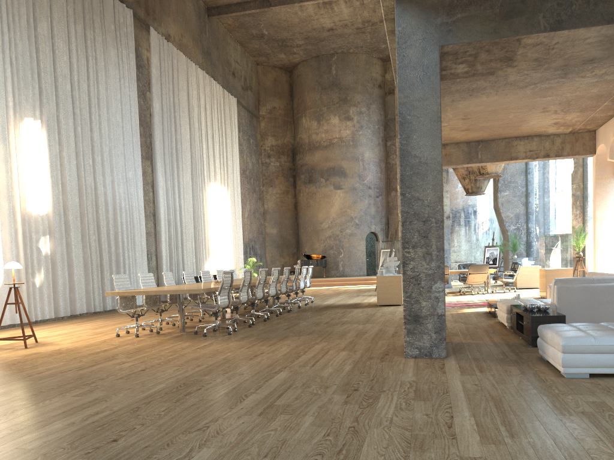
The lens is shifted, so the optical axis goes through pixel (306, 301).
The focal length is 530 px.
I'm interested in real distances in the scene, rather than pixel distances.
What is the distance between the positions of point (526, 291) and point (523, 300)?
26.4ft

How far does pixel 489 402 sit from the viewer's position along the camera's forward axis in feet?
12.7

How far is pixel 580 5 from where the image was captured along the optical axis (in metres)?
5.13

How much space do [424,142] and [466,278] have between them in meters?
10.5

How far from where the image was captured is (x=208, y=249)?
20.4 m

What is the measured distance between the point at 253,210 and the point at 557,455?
2447 cm

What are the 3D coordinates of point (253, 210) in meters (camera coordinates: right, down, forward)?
(-2.66, -4.55, 26.42)

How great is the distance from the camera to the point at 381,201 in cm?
2760

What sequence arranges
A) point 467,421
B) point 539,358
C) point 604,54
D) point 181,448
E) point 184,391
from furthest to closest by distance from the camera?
point 604,54 > point 539,358 > point 184,391 > point 467,421 > point 181,448

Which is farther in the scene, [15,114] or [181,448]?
[15,114]

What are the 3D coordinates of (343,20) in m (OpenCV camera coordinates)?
(1.57, -12.19, 22.88)

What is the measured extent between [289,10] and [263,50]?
419 cm

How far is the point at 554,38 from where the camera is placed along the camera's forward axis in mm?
5369

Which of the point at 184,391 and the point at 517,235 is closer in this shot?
the point at 184,391

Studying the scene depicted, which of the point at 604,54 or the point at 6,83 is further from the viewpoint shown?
the point at 6,83

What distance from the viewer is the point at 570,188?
1511 inches

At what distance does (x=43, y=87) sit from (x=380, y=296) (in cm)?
894

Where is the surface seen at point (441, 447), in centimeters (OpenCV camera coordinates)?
(76, 83, 299)

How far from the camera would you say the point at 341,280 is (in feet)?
82.0

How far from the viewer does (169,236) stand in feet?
57.0

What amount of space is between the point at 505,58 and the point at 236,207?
18.5 metres

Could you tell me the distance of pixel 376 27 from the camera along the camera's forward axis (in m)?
23.6

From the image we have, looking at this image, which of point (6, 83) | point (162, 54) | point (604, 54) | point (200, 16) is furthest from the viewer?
point (200, 16)
